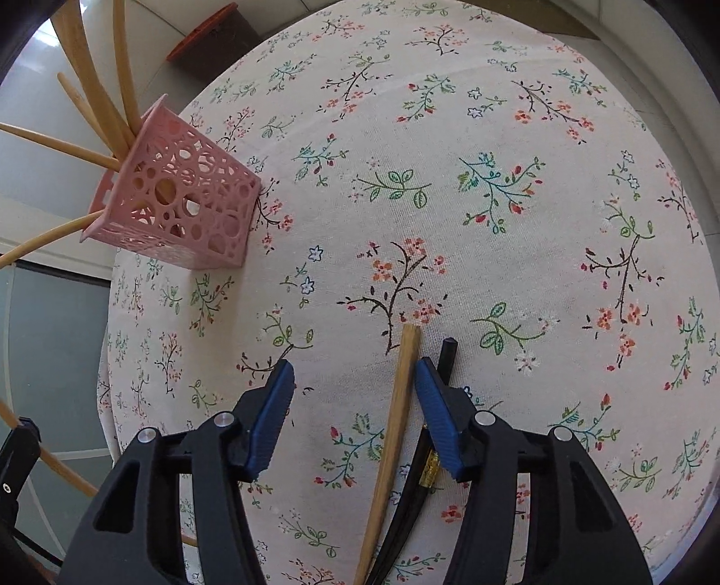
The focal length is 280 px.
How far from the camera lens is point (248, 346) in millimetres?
162

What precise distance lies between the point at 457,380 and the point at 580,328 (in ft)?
0.209

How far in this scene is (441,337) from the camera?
0.391 feet

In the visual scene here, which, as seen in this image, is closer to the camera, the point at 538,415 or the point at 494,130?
the point at 538,415

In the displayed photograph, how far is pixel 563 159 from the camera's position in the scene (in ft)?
0.338

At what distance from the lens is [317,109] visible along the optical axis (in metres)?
0.173

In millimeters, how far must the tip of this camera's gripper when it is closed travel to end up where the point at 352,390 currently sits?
10

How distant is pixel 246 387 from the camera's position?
0.518ft

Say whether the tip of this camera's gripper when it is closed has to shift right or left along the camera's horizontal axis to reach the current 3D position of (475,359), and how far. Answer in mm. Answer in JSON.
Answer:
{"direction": "right", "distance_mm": 52}

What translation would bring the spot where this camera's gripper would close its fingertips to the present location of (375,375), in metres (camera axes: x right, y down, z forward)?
(0.008, 0.001, -0.001)

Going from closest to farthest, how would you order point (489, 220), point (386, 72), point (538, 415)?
1. point (538, 415)
2. point (489, 220)
3. point (386, 72)

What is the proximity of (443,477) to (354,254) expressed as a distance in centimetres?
12.1

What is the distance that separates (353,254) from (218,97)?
27.7 cm

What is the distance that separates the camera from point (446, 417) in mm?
76

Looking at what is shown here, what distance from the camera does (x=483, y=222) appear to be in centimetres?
11.9

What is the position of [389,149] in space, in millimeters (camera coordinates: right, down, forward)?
(20, -85, 143)

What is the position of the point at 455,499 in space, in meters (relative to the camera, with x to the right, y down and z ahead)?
(0.049, 0.099, 0.103)

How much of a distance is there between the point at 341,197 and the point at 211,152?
87mm

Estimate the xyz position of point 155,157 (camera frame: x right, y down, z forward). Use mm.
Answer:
(-101, -71, 100)

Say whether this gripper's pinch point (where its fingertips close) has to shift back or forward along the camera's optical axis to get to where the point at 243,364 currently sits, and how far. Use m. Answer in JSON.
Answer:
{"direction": "forward", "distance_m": 0.032}

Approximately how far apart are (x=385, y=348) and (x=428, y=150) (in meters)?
0.108

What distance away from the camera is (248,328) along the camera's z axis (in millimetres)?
164

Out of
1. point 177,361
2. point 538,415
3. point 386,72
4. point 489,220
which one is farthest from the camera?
point 177,361

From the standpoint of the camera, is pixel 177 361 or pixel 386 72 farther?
pixel 177 361

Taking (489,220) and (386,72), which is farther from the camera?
(386,72)

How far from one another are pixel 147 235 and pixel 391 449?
160mm

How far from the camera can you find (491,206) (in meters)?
0.118
